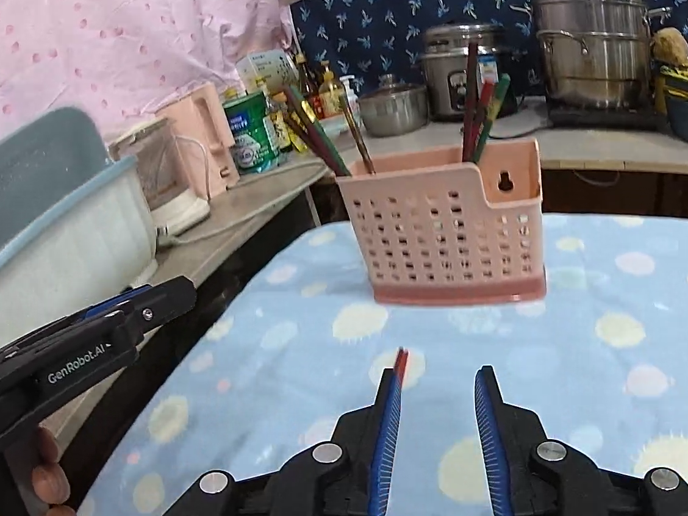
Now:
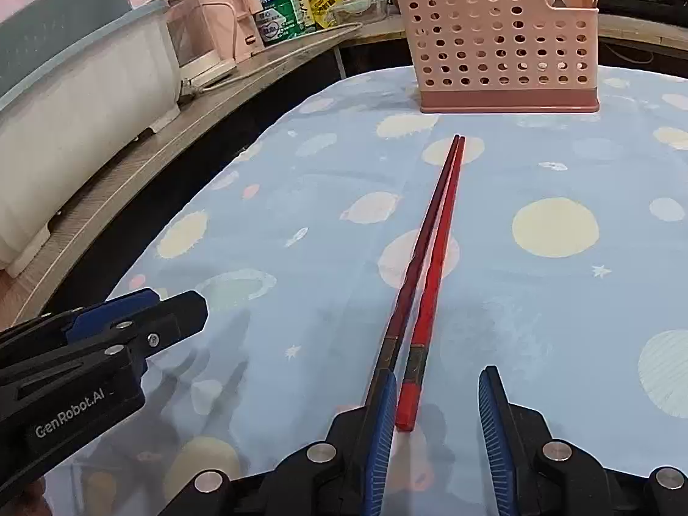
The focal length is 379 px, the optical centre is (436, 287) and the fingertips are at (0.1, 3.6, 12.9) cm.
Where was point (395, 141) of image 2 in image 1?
[347, 348]
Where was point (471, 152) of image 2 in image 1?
[413, 372]
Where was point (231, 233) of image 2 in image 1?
[210, 431]
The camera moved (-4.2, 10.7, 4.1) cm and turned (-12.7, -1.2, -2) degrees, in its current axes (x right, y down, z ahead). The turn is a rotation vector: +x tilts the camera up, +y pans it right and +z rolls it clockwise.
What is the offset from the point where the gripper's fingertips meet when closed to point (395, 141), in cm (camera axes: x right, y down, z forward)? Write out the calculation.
Match in image 1: (347, 348)
Lens distortion: too large to triangulate
Depth by eye ≈ 32.3 cm
Right of the camera ≈ -3.7 cm
Down from the camera ≈ -13.2 cm
Offset = (right, down, depth) - fingertips = (-3.7, -13.2, 32.3) - (0.1, 3.6, 12.9) = (-3.8, -16.8, 19.4) cm
Between the fingers? no
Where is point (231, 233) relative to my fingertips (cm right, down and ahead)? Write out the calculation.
Match in image 1: (210, 431)
Lens distortion: too large to triangulate
Depth by eye ≈ 27.7 cm
Right of the camera ≈ -16.9 cm
Down from the camera ≈ -4.5 cm
Offset = (right, down, depth) - fingertips = (-16.9, -4.5, 27.7) - (0.1, 3.6, 12.9) = (-17.0, -8.1, 14.8) cm
Between the fingers? no
